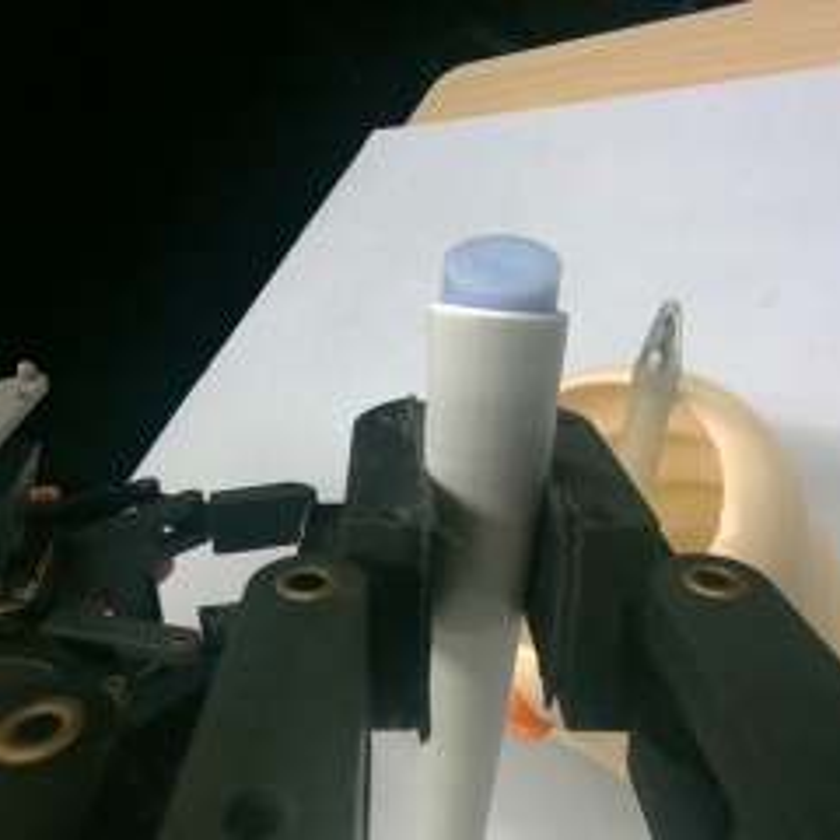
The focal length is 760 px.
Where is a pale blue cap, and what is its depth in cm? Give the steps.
Position in the image: (502, 271)
Edge pixels: (446, 273), (558, 273)
Size in the image = 558 - 446 = 112 px
Actual size: about 1.2 cm
Distance = focal length * actual size / size in the image = 760 * 1.2 / 112 = 8.1 cm
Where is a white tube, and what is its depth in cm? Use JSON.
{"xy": [498, 323], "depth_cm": 7.9}
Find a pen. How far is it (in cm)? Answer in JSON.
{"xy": [656, 365], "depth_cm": 18.8}
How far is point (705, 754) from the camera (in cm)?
6.2
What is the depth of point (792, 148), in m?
0.351
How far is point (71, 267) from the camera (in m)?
1.036
